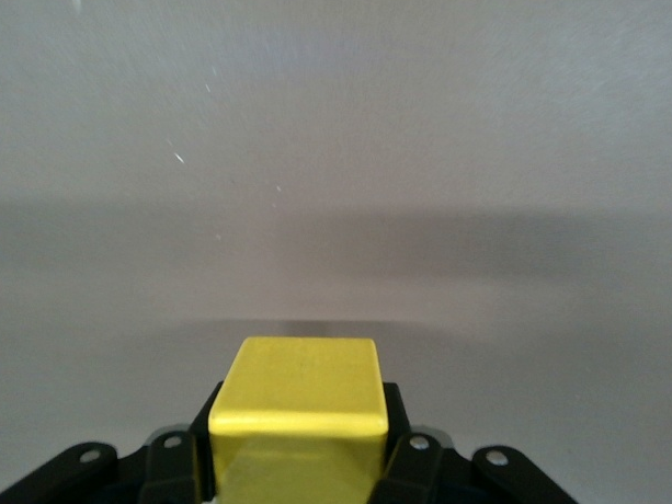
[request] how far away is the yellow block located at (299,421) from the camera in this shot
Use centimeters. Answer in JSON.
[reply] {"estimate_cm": 11.9}
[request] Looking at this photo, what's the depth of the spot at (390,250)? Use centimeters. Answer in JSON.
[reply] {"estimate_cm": 18.9}
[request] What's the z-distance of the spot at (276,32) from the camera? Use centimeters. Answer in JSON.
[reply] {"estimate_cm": 16.6}
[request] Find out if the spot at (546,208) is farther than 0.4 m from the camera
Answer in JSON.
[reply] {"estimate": false}
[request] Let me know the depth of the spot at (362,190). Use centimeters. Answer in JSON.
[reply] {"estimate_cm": 18.2}
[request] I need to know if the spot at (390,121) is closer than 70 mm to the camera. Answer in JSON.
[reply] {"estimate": false}
